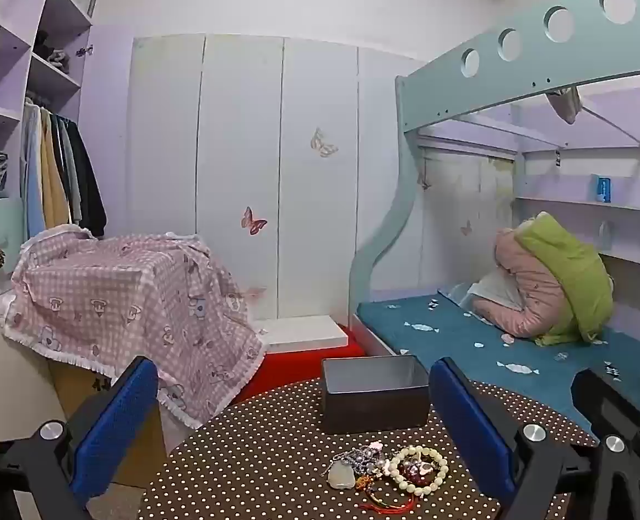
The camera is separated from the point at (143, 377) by 0.10m.
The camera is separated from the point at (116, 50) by 1.19m.
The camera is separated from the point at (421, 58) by 1.66m.
